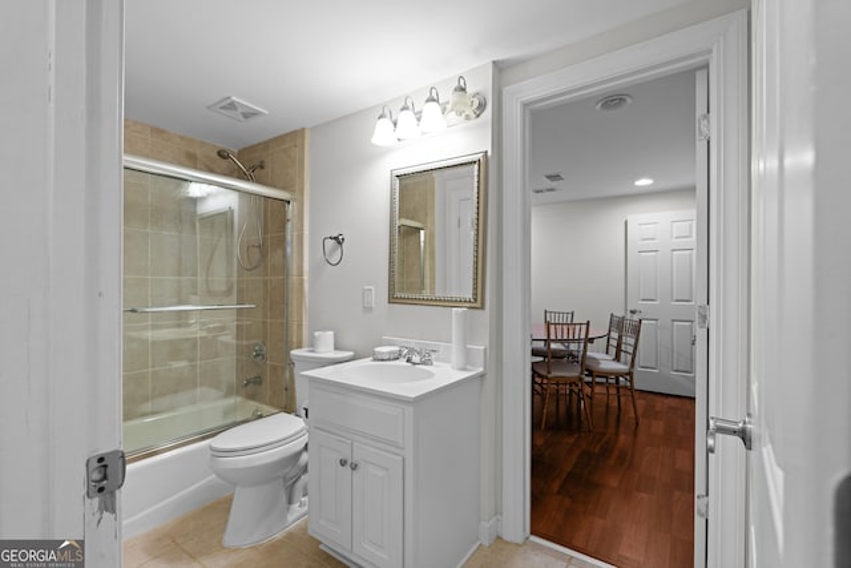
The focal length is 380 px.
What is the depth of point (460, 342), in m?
1.844
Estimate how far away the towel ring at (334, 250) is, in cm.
250.4
